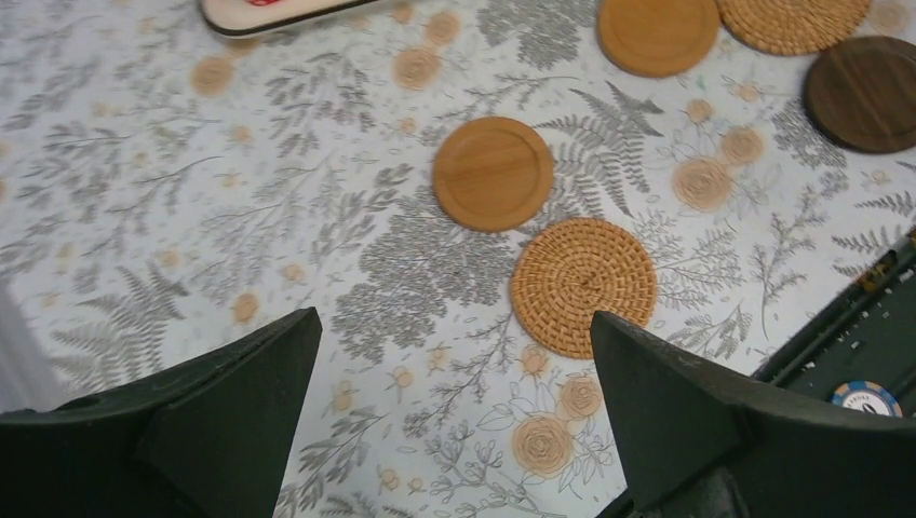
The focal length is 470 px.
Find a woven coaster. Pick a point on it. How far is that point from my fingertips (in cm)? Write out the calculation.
Where the fingertips would meet: pixel (453, 322), depth ≈ 14.9 cm
Woven coaster: pixel (583, 273), depth ≈ 32.5 cm
Ahead = object depth − fingertip depth = 32.5 − 14.9 = 17.6 cm
Right of the fingertips ≈ 8.9 cm
Down from the fingertips ≈ -1.2 cm
Total distance = √(ahead² + right² + down²) = √(17.6² + 8.9² + (-1.2)²) = 19.8 cm
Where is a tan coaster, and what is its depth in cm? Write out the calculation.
Location: (492, 173)
Opposite edges: (432, 174), (553, 174)
Apparent size = 553 − 432 = 121 px
Actual size ≈ 9.0 cm
Depth = focal length × actual size ÷ apparent size = 470 × 9.0 ÷ 121 = 35.0 cm
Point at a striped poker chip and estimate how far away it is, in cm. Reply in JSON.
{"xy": [869, 398], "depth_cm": 28.7}
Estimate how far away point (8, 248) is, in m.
0.392
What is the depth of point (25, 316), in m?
0.377
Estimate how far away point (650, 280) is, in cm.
31.8
